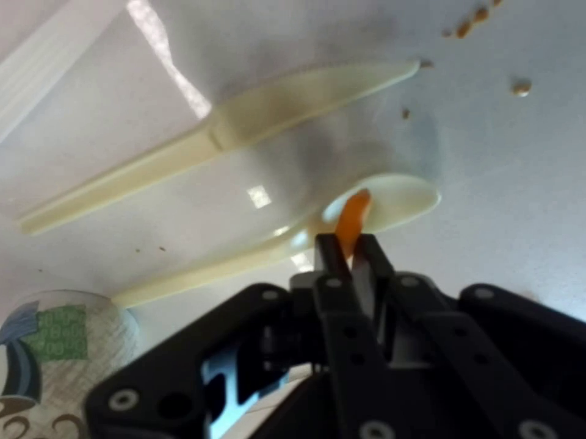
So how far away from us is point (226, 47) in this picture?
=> 12.5 centimetres
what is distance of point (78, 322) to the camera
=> 18.2 centimetres
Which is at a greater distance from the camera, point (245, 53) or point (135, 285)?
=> Point (135, 285)
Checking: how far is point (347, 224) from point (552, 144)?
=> 7.8 centimetres
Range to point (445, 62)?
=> 13.8 centimetres
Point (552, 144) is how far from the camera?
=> 16.7 centimetres
